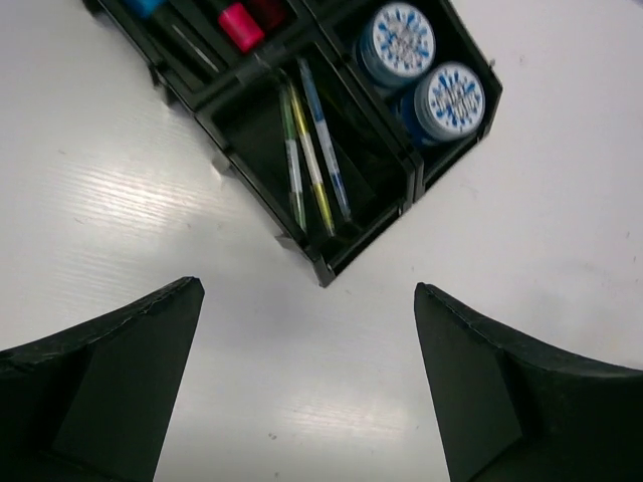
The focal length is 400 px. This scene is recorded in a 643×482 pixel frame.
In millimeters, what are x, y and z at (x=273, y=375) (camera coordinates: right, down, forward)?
(-47, 127, 385)

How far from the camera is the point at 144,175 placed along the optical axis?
340 mm

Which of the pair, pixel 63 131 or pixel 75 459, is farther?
pixel 63 131

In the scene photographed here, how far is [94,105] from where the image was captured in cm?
32.6

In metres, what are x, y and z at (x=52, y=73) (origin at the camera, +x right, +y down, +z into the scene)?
(-0.217, -0.138, 0.315)

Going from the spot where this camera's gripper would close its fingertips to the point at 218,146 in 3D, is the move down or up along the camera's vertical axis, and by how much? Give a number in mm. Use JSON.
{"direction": "up", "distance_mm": 88}

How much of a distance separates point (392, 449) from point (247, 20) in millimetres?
453

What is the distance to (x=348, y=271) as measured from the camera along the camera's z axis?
0.404 meters

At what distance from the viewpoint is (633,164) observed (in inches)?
20.65

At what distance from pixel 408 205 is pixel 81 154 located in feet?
0.953

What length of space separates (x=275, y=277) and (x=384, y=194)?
134 millimetres

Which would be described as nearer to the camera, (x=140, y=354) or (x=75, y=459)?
(x=75, y=459)

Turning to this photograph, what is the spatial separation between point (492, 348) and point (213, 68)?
0.340 meters

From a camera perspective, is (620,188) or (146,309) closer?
(146,309)

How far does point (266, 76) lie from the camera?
0.973 feet

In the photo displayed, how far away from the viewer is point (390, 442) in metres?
0.428

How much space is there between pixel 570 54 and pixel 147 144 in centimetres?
50.3

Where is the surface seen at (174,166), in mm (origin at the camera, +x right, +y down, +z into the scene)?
(-130, -69, 348)

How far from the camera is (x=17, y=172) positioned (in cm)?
31.1

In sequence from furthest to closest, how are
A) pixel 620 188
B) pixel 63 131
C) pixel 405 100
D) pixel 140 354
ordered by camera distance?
pixel 620 188 → pixel 405 100 → pixel 63 131 → pixel 140 354

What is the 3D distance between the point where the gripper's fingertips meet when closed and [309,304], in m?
0.247

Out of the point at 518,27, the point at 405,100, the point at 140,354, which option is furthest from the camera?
the point at 518,27

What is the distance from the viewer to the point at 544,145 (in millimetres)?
476

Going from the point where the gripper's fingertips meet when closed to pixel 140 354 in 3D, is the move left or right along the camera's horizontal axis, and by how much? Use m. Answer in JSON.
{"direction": "left", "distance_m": 0.041}

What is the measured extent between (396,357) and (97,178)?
0.337 metres

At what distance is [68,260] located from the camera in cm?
32.6

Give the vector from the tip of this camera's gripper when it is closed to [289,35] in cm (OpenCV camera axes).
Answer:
(-1.8, -17.4, 14.6)
